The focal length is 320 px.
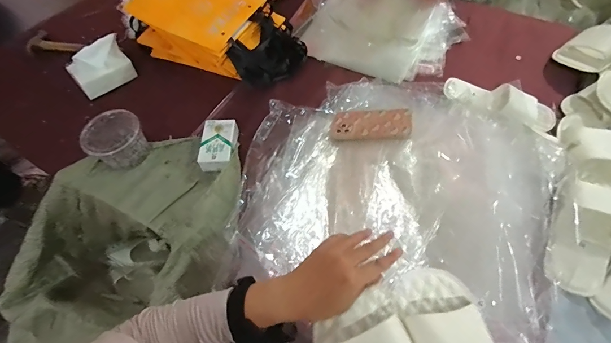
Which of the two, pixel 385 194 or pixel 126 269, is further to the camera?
pixel 126 269

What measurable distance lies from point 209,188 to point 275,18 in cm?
45.4

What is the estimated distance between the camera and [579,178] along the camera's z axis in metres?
0.582

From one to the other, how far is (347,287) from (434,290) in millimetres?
137

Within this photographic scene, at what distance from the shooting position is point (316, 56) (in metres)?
0.815

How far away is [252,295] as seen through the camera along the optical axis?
14.52 inches

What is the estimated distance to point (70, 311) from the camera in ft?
2.367

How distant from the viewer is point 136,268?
0.801 metres

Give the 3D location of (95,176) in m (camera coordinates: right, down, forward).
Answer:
(-0.435, 0.010, 0.659)

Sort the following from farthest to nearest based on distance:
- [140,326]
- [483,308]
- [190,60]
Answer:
[190,60], [483,308], [140,326]

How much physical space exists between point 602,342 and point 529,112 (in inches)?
16.33

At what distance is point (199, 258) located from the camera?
55.6cm

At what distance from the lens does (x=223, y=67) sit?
0.744m

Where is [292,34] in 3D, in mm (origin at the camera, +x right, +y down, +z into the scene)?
(-35, -362, 839)

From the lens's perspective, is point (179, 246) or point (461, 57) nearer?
point (179, 246)

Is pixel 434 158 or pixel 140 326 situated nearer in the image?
pixel 140 326

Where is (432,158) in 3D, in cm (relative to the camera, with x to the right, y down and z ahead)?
(21.9, -2.3, 54.9)

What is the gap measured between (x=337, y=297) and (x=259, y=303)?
8.9 centimetres

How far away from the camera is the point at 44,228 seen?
2.327 ft

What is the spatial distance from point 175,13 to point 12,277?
0.686 metres

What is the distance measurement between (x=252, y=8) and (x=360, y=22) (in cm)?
34.9

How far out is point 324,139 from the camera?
0.658 metres

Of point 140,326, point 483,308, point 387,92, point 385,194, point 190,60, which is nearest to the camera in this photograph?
point 140,326
